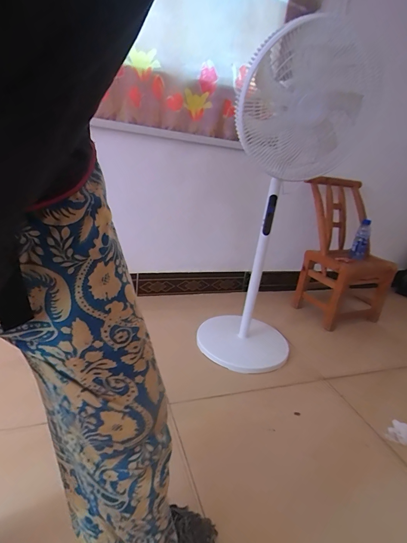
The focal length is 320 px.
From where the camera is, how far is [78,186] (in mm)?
367

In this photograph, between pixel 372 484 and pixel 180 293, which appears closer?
pixel 372 484

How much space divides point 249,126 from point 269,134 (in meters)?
0.133

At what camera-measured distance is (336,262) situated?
1688 mm

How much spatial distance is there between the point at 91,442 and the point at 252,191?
4.615 feet

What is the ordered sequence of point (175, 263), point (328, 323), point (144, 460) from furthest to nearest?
1. point (175, 263)
2. point (328, 323)
3. point (144, 460)

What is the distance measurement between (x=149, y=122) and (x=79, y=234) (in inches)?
48.28

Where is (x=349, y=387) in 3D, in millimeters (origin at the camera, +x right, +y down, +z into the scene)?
(612, 487, 1349)

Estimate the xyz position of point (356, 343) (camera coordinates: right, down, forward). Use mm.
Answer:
(743, 348, 1565)

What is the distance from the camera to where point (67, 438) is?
437mm

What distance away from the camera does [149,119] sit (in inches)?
55.97

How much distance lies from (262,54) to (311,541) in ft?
4.018

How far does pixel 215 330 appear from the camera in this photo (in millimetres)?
1415

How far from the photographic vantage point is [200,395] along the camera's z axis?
1098 millimetres

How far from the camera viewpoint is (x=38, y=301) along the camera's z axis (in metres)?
0.361

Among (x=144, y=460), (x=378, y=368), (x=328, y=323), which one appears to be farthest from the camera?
(x=328, y=323)

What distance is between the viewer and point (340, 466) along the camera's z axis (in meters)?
0.887

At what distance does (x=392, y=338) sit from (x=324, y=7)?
1679 mm

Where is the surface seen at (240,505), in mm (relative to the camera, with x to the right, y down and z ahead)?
(99, 622, 857)

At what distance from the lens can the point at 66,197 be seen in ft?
1.182

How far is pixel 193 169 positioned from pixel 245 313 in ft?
2.842

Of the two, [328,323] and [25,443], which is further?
[328,323]

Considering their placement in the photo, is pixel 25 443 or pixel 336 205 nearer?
pixel 25 443
